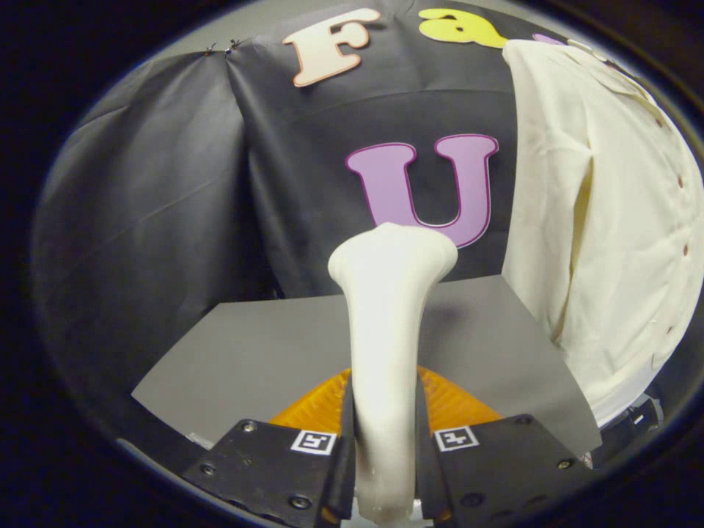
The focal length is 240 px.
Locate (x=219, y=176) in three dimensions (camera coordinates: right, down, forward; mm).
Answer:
(-335, -246, 493)

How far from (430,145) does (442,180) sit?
0.304 feet

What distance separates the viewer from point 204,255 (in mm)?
514

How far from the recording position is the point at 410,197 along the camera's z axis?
1.635 feet

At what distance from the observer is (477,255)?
508mm

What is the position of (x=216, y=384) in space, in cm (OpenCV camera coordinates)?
(-17.8, 16.6, 22.9)

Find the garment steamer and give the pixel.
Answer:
[386,330]

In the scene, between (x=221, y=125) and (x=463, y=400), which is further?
(x=221, y=125)

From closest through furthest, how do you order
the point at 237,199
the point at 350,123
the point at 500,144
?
the point at 500,144
the point at 350,123
the point at 237,199

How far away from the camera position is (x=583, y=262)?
0.129m

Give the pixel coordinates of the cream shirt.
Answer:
(602,220)

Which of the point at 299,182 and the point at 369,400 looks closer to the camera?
the point at 369,400

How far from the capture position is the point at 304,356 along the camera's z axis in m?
0.267

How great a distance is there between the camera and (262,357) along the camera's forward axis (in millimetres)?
276

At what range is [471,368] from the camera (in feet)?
0.583

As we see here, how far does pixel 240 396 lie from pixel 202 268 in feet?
1.386

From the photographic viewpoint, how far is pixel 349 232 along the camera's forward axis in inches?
23.06

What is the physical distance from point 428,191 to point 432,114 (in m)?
0.202

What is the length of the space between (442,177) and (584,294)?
403 mm
